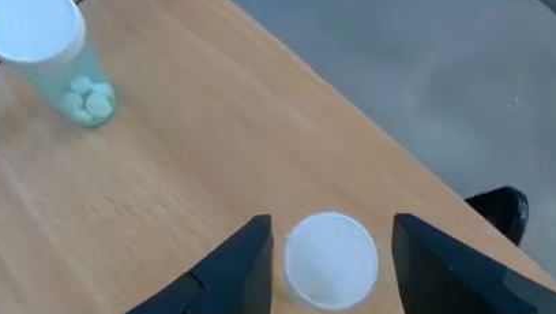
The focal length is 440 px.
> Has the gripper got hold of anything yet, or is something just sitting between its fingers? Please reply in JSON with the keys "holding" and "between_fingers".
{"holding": null, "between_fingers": "round white lid-like object"}
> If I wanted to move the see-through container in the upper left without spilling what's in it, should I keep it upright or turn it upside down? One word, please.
Upright
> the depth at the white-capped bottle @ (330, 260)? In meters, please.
0.120 m
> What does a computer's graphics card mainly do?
Renders images for the display
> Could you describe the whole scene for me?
The view looks down on a light wooden tabletop, with a translucent greenish container of white tablets in the upper left and a round white top near the bottom. Two dark gripper fingers reach in from the lower edge, on either side of the round white top. Beyond the table's edge there is a plain grey floor and part of something black.
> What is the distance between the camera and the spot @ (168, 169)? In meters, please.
0.183 m
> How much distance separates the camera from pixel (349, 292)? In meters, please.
0.118 m
